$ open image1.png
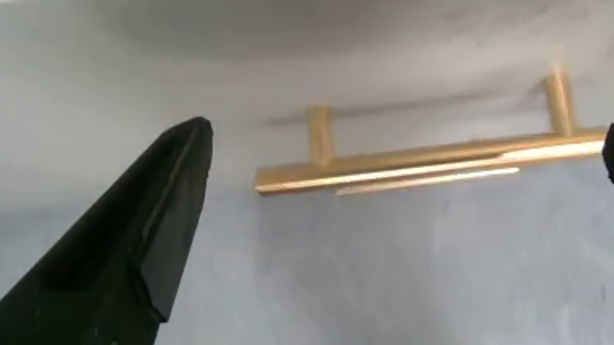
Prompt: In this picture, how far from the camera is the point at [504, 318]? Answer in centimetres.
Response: 63 cm or so.

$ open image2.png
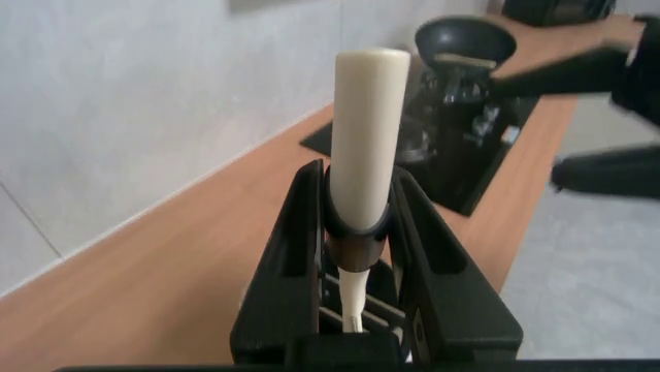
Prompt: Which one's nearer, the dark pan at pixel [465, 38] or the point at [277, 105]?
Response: the point at [277, 105]

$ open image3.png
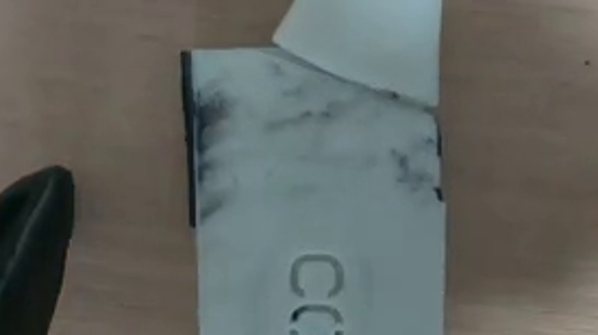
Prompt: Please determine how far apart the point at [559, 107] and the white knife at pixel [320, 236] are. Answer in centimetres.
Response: It comes to 6 cm.

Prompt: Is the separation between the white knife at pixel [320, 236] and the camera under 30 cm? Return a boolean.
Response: true

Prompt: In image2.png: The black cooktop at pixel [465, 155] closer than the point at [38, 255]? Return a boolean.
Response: false

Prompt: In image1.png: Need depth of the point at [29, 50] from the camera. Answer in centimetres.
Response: 17 cm, roughly.

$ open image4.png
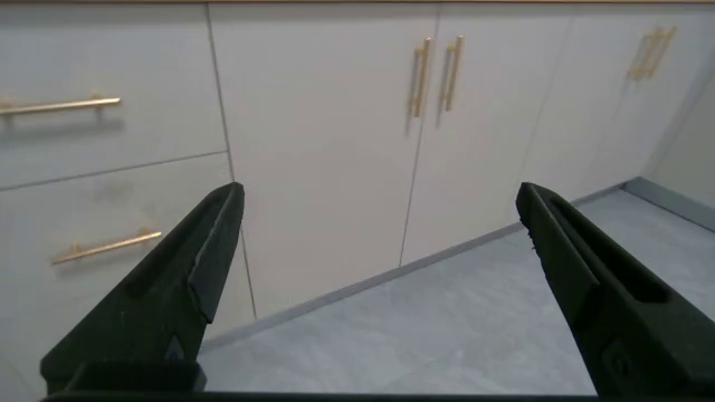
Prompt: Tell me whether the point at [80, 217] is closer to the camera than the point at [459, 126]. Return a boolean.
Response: true

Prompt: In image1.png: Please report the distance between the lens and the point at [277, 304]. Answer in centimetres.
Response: Depth: 70 cm.

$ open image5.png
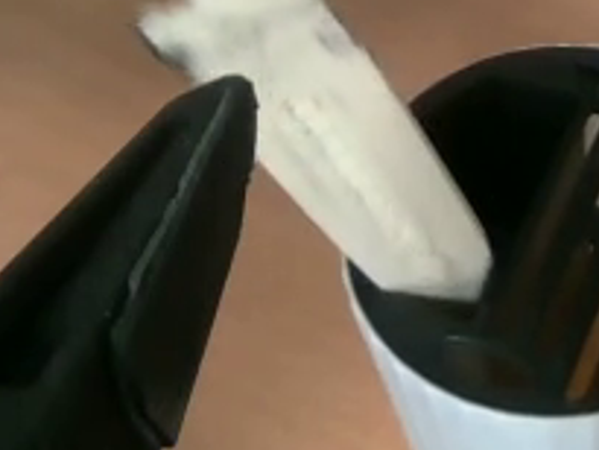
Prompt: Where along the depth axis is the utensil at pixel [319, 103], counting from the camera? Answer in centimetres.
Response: 27 cm or so.

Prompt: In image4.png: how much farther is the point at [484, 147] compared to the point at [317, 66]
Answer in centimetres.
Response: About 36 cm further away.

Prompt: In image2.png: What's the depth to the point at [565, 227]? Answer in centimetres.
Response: Maybe 167 cm.

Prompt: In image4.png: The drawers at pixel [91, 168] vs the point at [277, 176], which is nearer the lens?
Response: The drawers at pixel [91, 168].

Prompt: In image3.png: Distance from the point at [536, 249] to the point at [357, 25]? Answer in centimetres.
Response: They're about 6 cm apart.

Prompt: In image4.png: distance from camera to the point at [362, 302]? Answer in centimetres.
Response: 106 cm.

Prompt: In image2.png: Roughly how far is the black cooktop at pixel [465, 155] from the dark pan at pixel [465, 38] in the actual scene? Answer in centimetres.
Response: Somewhere around 44 cm.

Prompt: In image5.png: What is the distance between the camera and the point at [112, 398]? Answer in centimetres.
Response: The depth is 10 cm.

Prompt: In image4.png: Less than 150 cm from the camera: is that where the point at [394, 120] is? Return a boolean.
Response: true

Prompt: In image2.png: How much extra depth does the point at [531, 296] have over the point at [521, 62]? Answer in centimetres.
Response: 26 cm, approximately.

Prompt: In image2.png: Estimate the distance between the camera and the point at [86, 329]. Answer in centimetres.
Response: 44 cm.

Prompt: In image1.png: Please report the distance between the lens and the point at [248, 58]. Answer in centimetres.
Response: 19 cm.

